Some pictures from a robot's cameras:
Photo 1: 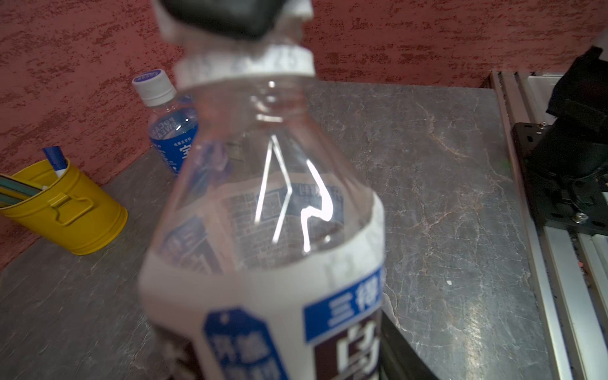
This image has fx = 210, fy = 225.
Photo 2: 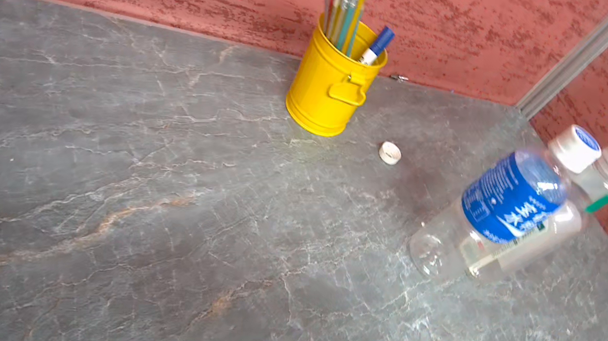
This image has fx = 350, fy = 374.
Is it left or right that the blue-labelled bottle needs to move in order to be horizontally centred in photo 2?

left

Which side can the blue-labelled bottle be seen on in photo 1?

left

